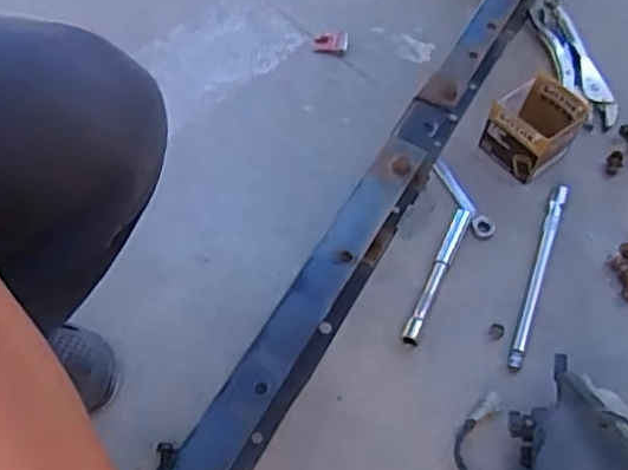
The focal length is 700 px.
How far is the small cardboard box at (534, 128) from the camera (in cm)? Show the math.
Endpoints: (562, 85), (496, 163)
Actual size ≈ 12.5 cm
Size in the image = √((562 − 496)² + (163 − 85)²) = 102 px
Depth = focal length × actual size ÷ size in the image = 700 × 12.5 ÷ 102 = 85.8 cm
